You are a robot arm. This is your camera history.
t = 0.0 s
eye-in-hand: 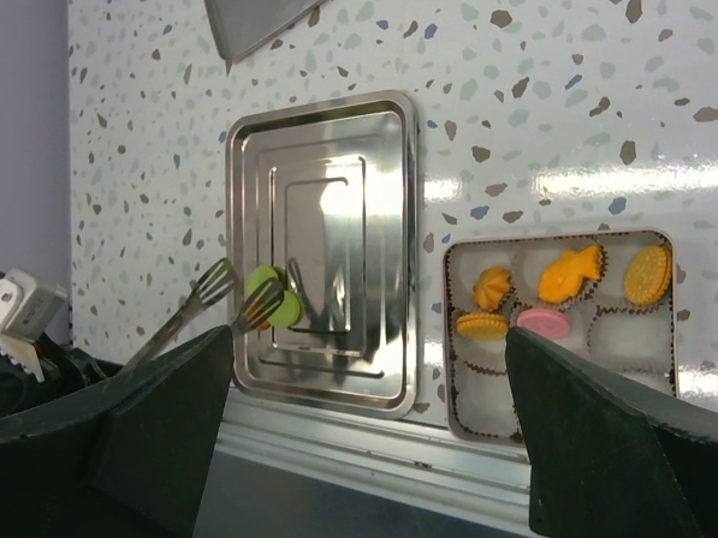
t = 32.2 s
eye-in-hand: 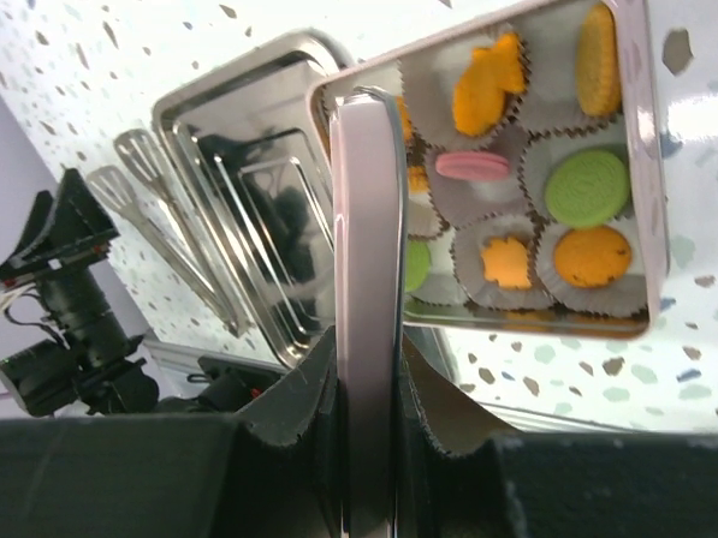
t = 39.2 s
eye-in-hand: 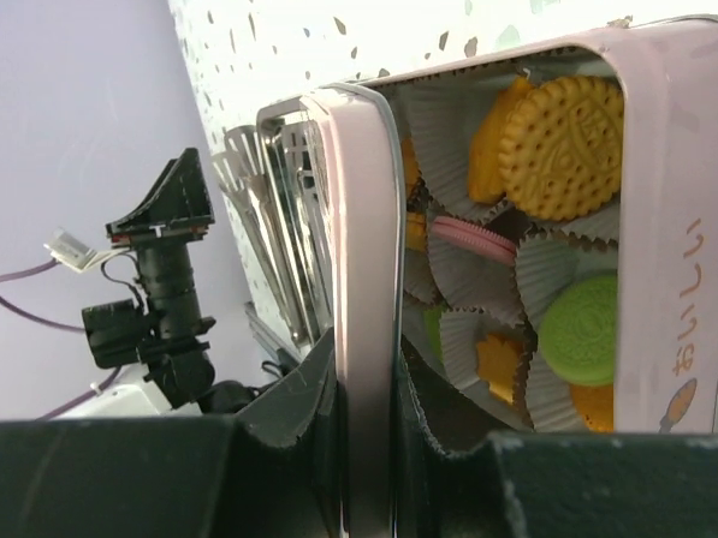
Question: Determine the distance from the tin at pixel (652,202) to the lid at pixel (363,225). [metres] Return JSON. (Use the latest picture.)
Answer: {"answer_m": 0.077}

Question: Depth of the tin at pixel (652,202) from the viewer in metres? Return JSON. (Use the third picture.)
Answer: {"answer_m": 0.115}

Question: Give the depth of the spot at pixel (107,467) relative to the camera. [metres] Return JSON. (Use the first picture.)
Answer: {"answer_m": 0.080}

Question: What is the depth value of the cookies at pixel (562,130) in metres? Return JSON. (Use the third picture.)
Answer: {"answer_m": 0.148}

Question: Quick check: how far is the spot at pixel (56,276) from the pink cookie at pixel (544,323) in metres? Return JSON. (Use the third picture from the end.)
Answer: {"answer_m": 0.808}

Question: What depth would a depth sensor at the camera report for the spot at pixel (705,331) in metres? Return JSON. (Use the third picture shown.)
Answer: {"answer_m": 0.146}

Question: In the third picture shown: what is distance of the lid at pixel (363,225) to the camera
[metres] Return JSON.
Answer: {"answer_m": 0.089}

